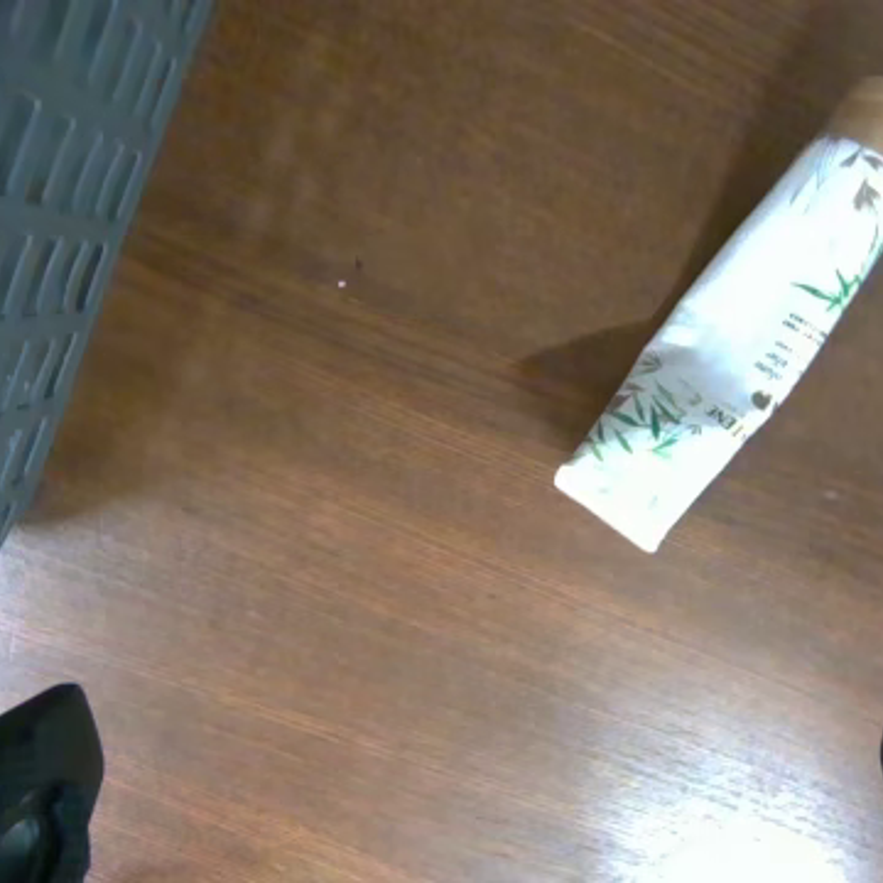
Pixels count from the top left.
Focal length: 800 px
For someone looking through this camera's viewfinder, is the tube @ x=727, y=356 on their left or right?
Right.

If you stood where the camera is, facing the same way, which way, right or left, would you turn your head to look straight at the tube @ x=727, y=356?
Right.

